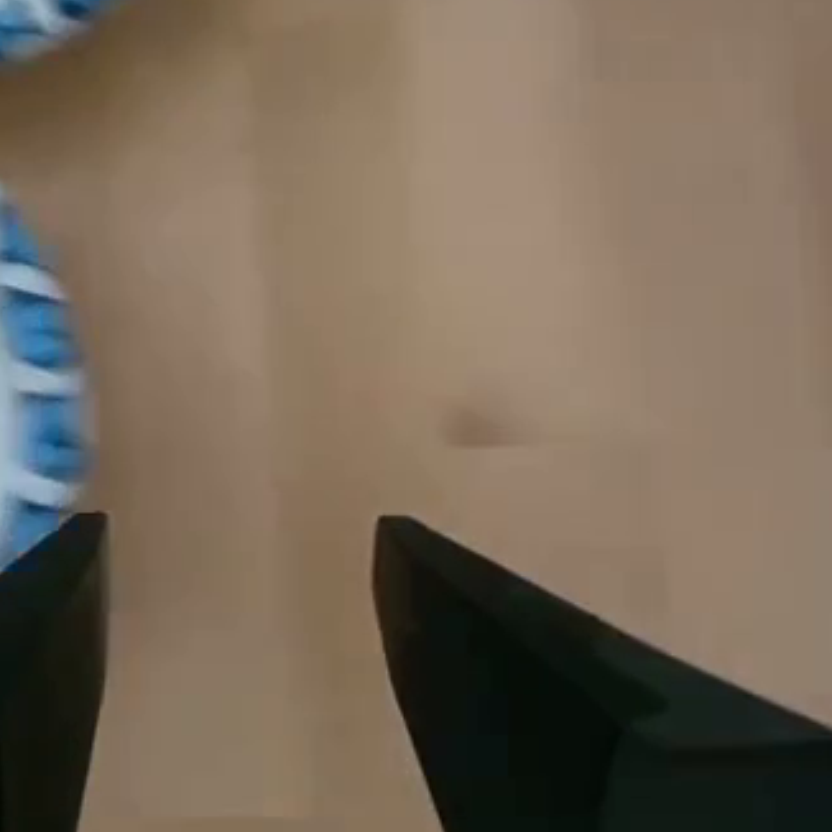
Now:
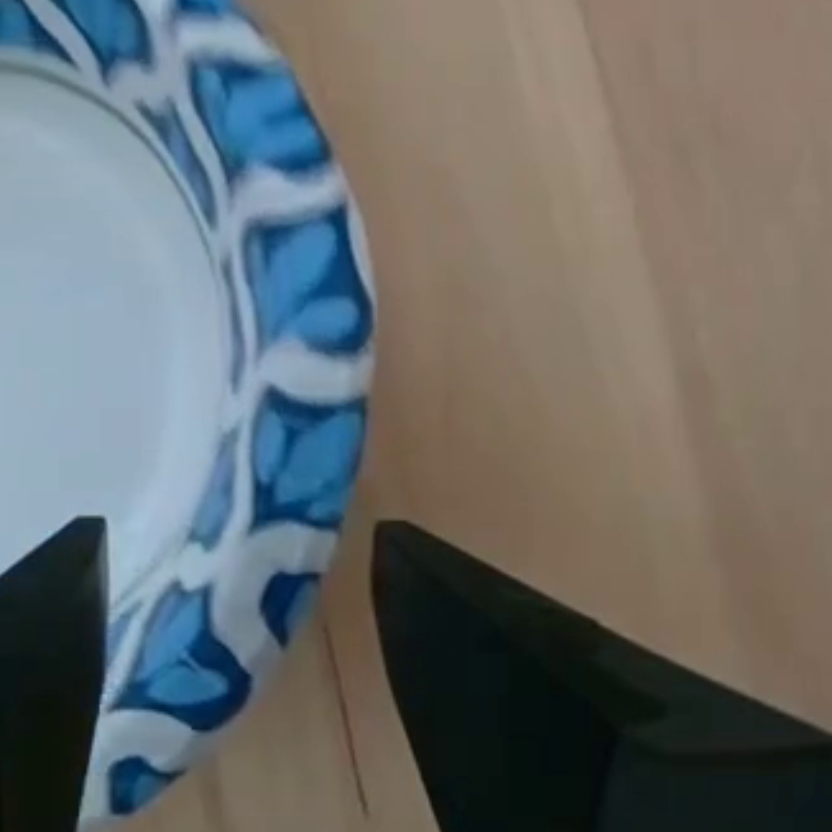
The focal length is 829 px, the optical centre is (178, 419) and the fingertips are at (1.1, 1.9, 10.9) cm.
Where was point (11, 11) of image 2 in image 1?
out of view
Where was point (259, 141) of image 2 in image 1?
[28, 344]
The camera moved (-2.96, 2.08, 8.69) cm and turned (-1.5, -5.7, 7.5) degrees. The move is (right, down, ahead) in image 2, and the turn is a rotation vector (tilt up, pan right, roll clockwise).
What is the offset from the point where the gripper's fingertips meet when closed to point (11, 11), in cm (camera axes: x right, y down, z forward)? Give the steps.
In image 1: out of view, so can't triangulate
Depth by eye ≈ 15.9 cm
Right of the camera = (x - centre x) × depth / focal length = (11 - 178) × 15.9 / 829 = -3.2 cm
Down from the camera = (y - centre y) × depth / focal length = (11 - 419) × 15.9 / 829 = -7.8 cm
Offset = (right, down, depth) - fingertips = (-3.2, -7.8, 15.9) - (1.1, 1.9, 10.9) = (-4.3, -9.7, 5.0) cm
Between the fingers? no
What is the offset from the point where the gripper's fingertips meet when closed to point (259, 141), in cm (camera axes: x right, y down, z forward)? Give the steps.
In image 1: (28, 344)
Lens distortion: small
With the camera's turn undone = (28, 344) rotated by (1.5, 5.7, -7.5) degrees = (102, 338)
Disparity in y = 338 - 141 = 197 px
Pixels from centre = 338 - 419 = -81 px
Depth = (focal length × move down - pixels from centre × move ahead) / disparity = (829 × 2.08 - (-81) × 8.69) / 197 = (1724.32 - (-703.89)) / 197 = 2428.21 / 197 = 12.3 cm
Right of the camera = (x - centre x) × depth / focal length = (259 - 178) × 12.3 / 829 = 1.2 cm
Down from the camera = (y - centre y) × depth / focal length = (141 - 419) × 12.3 / 829 = -4.1 cm
Offset = (right, down, depth) - fingertips = (1.2, -4.1, 12.3) - (1.1, 1.9, 10.9) = (0.1, -6.0, 1.4) cm
Between the fingers? no
